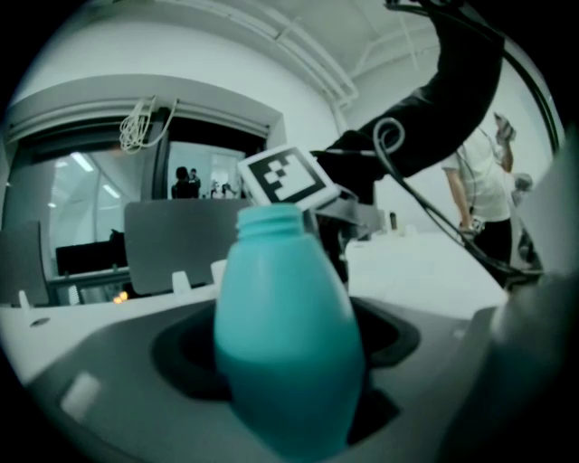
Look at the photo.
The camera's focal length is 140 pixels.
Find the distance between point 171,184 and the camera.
29.7 inches
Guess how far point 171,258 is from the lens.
11.1 inches
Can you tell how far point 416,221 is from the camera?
50.0 inches
